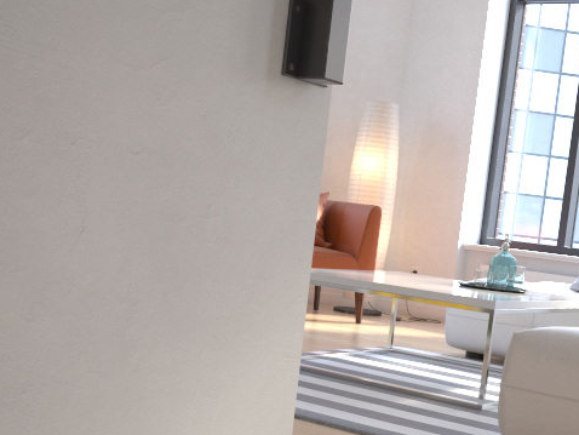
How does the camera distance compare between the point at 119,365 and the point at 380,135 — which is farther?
the point at 380,135

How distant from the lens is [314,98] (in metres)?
1.71

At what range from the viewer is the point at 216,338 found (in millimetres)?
1574

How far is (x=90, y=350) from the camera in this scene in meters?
1.37

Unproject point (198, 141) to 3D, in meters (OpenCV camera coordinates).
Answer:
(-0.13, -0.10, 1.50)

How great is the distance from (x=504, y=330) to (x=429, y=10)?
10.9ft

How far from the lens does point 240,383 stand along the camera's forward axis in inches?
64.2

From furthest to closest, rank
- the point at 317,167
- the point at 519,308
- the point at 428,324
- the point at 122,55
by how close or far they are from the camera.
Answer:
the point at 428,324 > the point at 519,308 > the point at 317,167 > the point at 122,55

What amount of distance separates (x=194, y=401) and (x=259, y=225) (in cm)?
28

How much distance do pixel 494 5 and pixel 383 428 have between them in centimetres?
511

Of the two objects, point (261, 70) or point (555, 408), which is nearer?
point (261, 70)

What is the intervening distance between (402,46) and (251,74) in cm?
688

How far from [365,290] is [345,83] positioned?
3970 mm

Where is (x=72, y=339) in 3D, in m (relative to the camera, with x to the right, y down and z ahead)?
(-0.27, 0.15, 1.35)

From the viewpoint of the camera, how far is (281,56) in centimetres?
164

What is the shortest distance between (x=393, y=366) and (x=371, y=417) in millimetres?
1396

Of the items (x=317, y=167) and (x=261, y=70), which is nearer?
(x=261, y=70)

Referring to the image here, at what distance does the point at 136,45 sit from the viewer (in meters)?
1.39

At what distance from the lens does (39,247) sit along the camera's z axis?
4.24 feet

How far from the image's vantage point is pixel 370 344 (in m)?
6.03

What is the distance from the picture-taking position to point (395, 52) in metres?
8.31

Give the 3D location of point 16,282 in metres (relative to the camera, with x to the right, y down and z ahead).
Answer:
(-0.32, 0.08, 1.27)

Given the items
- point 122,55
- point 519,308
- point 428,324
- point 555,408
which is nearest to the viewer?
point 122,55
